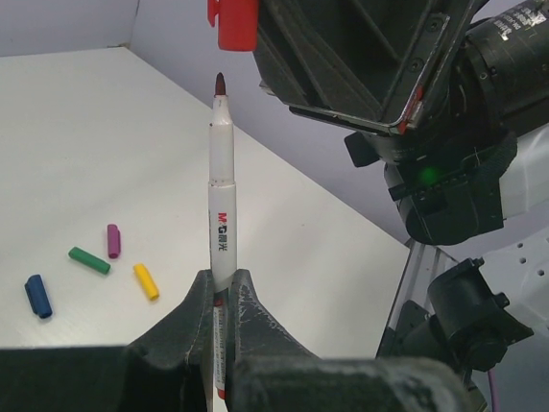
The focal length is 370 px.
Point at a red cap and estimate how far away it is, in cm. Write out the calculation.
Position in the image: (236, 8)
Endpoints: (208, 16), (257, 16)
Apparent span = 257 - 208 = 49 px
True span ~ 1.4 cm
Depth = focal length * true span / apparent span = 370 * 1.4 / 49 = 10.6 cm
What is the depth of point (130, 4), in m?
0.777
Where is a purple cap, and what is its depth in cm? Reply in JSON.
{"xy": [112, 230], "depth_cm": 41.3}
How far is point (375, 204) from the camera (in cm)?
70.2
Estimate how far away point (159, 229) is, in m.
0.456
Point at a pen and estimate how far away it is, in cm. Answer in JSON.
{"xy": [221, 187], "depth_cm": 11.9}
